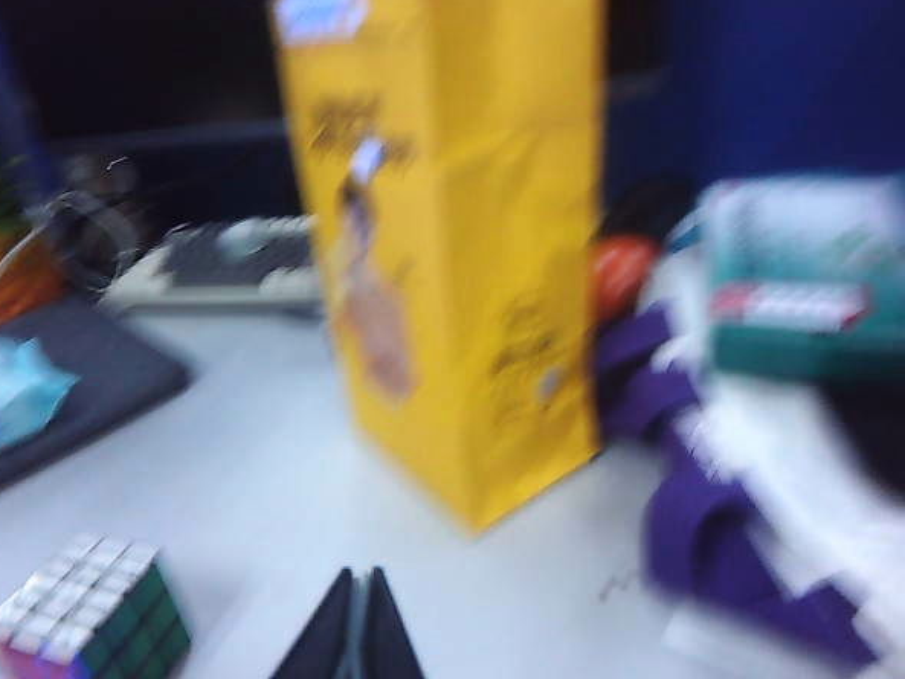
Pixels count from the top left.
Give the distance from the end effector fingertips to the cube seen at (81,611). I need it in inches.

11.0 inches

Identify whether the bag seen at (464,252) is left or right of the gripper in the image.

Right

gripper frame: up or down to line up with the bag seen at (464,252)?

Down

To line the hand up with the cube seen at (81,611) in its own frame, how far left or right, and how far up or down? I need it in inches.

Left 5.8 inches, then down 7.8 inches

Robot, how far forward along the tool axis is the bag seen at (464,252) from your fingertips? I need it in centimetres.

23.1 centimetres

